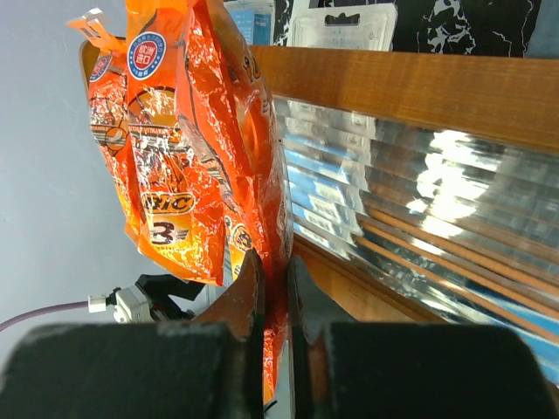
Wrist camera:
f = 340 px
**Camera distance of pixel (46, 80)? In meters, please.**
0.596 meters

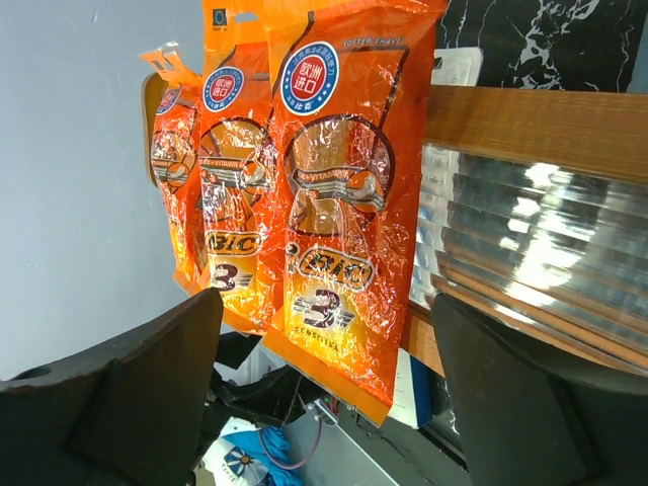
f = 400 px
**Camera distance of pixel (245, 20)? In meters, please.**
0.192 meters

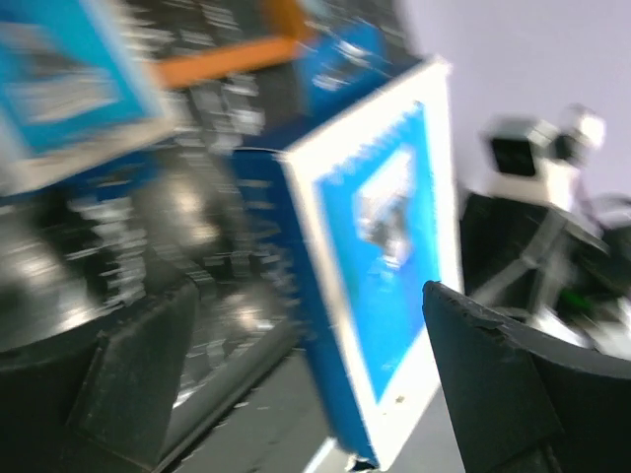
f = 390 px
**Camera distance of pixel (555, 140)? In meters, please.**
0.267 meters

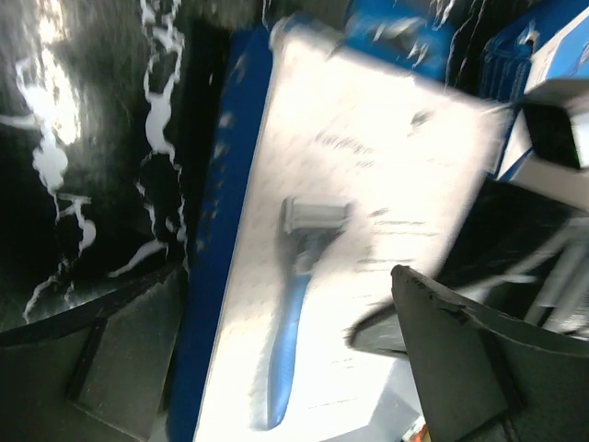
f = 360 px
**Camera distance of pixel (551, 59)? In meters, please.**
0.238 meters

